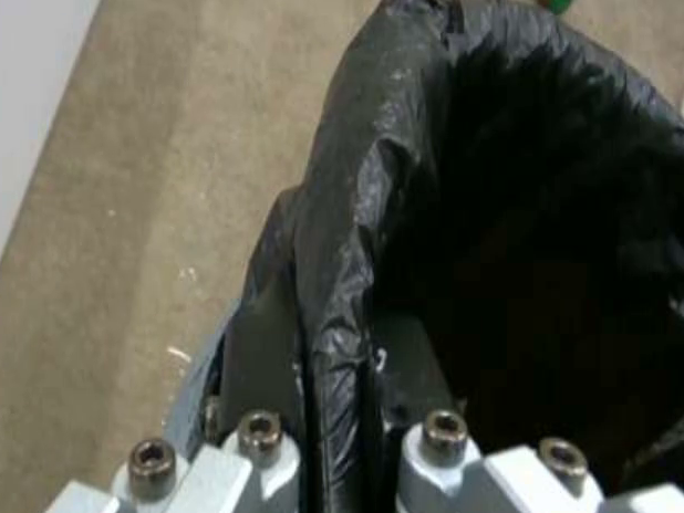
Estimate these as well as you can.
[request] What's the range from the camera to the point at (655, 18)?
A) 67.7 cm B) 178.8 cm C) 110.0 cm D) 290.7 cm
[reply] C
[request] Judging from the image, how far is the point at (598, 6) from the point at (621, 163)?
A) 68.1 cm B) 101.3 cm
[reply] B
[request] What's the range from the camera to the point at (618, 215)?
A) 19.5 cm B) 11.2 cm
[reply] A
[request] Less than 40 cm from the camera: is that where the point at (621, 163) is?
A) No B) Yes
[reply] B
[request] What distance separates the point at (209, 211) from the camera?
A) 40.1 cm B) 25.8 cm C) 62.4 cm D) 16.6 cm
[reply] C
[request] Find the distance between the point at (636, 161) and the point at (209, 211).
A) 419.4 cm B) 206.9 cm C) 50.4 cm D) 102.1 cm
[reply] C
